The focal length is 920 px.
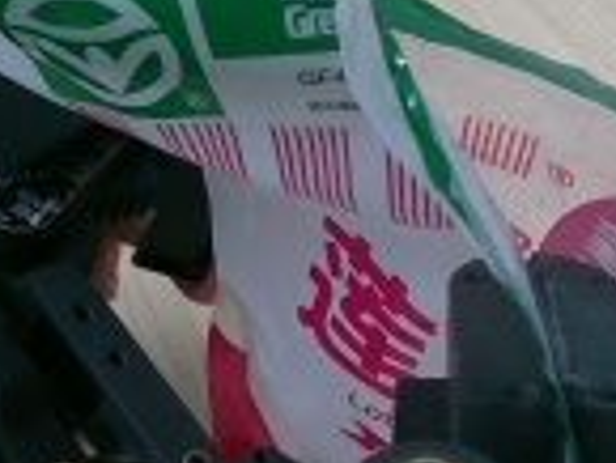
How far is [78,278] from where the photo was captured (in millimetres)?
173

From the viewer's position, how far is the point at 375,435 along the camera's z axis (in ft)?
0.523

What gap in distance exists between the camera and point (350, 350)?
0.146 metres

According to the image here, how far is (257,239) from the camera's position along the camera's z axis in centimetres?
13.9

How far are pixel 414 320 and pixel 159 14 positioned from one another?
0.192 feet

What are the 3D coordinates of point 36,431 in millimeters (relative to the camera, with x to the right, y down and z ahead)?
(-46, 35, 167)

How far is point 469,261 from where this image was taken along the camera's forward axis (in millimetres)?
116

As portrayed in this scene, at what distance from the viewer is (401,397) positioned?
10.0 cm

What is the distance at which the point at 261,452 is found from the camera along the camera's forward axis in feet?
0.563

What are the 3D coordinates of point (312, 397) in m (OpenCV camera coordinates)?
(0.001, 0.029, 0.162)

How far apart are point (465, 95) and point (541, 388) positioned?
0.052 metres

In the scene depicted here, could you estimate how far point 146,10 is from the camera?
9.4cm

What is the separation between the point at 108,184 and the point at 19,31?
6.5 centimetres

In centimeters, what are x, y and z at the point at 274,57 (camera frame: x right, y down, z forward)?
(-0.3, -1.7, 9.5)

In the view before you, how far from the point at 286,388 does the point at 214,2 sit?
8.8 cm

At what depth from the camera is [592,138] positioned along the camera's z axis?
125mm

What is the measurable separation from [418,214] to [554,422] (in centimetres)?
3.9

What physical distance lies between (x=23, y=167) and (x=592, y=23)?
29.1cm
